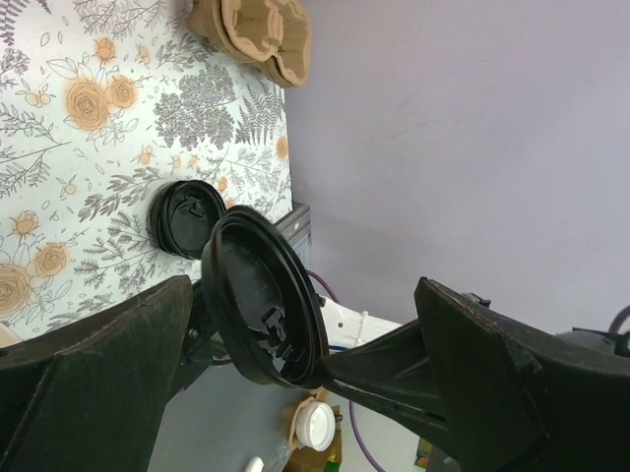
What is the distance between pixel (112, 201) and pixel (94, 303), measured point to point in mm?
Answer:
103
What's the distance from my viewpoint to pixel (259, 191) in mm?
Answer:
626
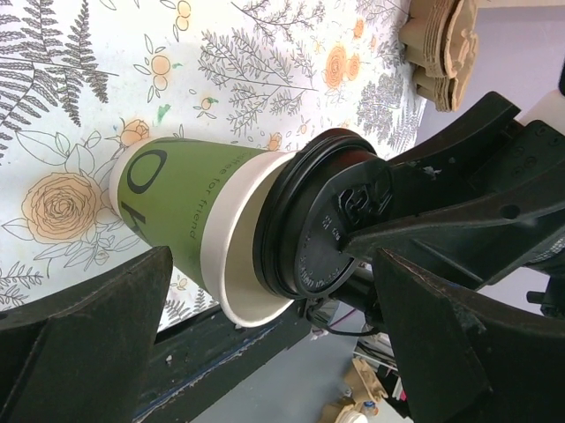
What is the distance between pixel (218, 137) and pixel (330, 100), measured point to point in mm?
Answer:
164
What's the distance from my viewpoint to pixel (311, 315) in mm?
Answer:
479
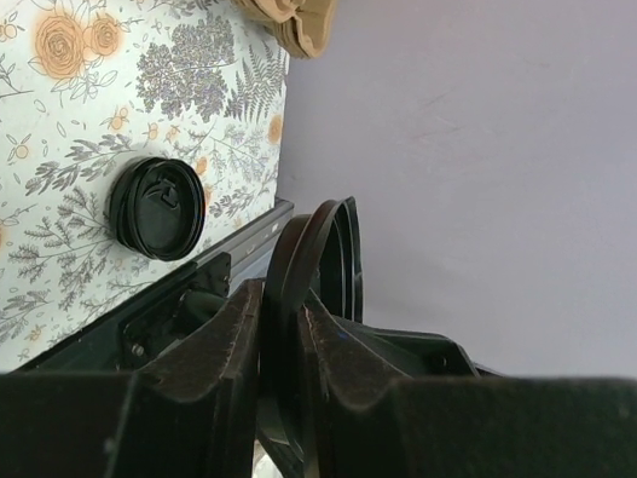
What is the distance between pixel (33, 283) and pixel (305, 80), measured point to point in mm?
Answer:
474
What's the distance from my viewpoint to pixel (33, 283) in mm?
Answer:
343
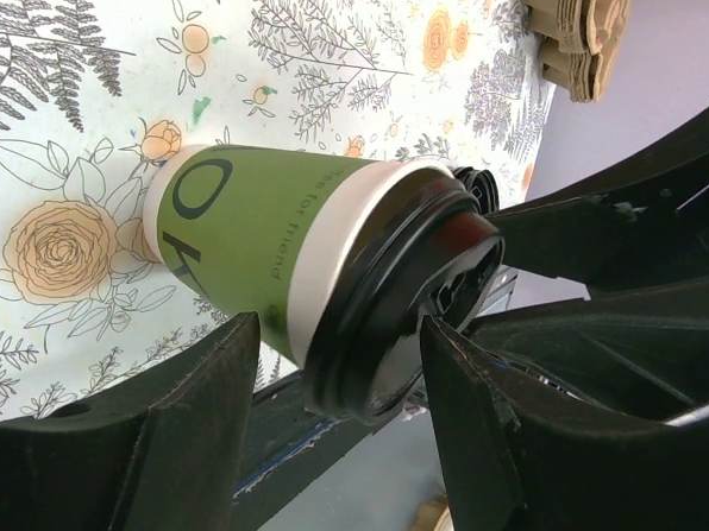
What is the distance between pixel (381, 24) and pixel (557, 61), measured point to point in mm?
Answer:
328
What's the distance from my viewpoint to pixel (706, 263) in mm?
Answer:
178
